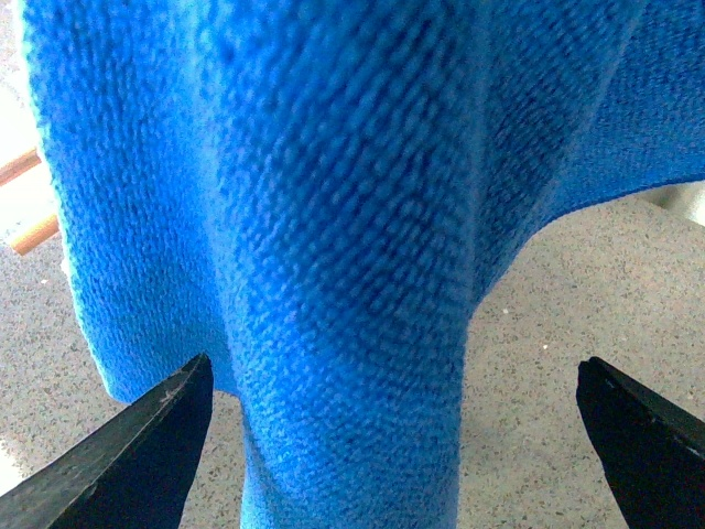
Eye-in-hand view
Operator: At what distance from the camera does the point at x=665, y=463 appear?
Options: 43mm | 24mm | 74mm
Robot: 74mm
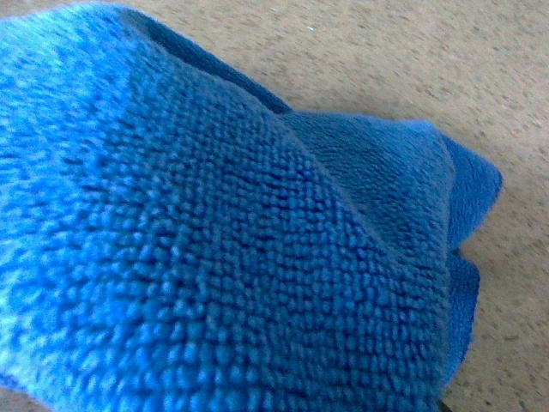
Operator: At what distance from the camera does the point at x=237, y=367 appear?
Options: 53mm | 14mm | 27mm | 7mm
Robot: 53mm
